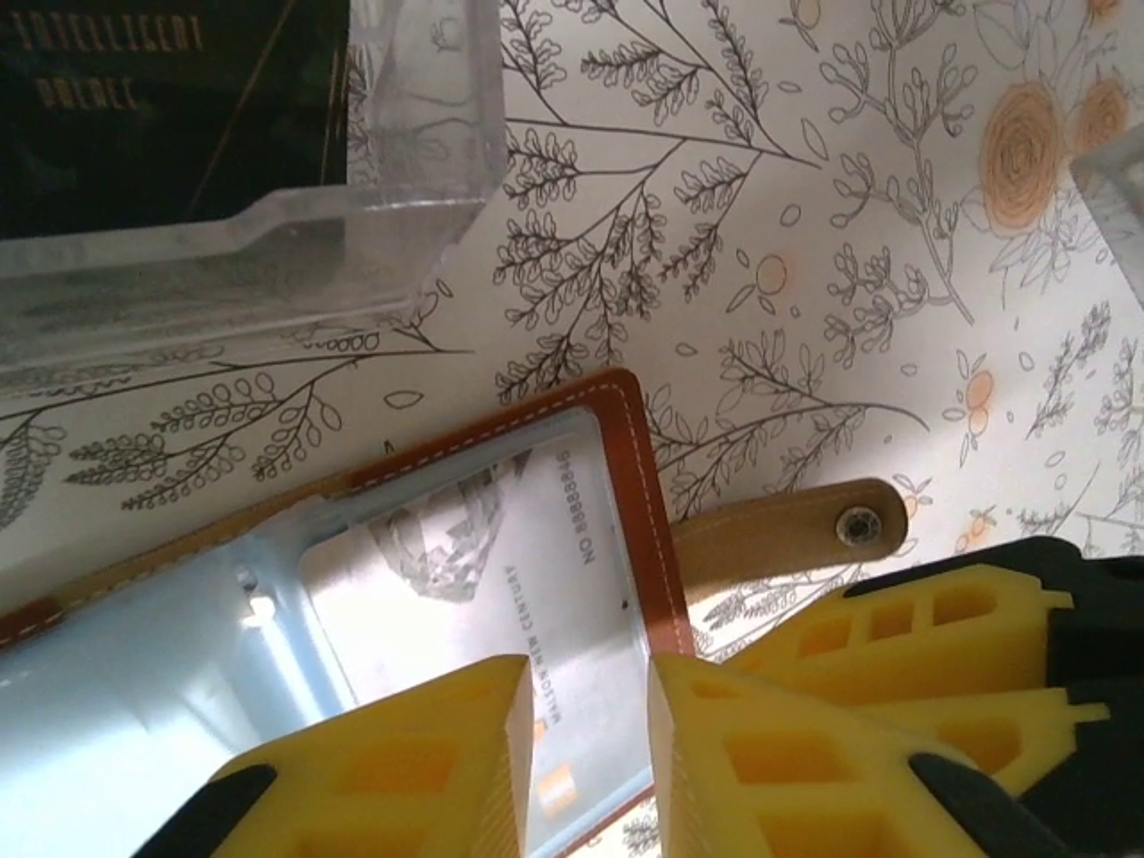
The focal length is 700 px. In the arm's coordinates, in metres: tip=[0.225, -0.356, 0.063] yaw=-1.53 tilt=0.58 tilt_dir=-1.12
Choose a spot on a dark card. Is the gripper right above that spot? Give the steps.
Dark card: pixel (161, 90)
Going straight down, the gripper lands at: (478, 579)
Error right in the image ≈ -0.040 m
Error up in the image ≈ 0.073 m
Image right, in the arm's axes = (cos(yaw), sin(yaw)) = (cos(-1.53), sin(-1.53)) = (0.041, -0.999)
Image up, in the arm's axes = (-sin(yaw), cos(yaw)) = (0.999, 0.041)
Move = error right × image right + error up × image up = -0.040 × (0.041, -0.999) + 0.073 × (0.999, 0.041) = (0.071, 0.043) m
Goal = tip + move = (0.225, -0.356) + (0.071, 0.043) = (0.296, -0.313) m
Distance to move = √(0.071² + 0.043²) = 0.083 m
Lined up (within 0.02 m)? 0.083 ≥ 0.02, so no
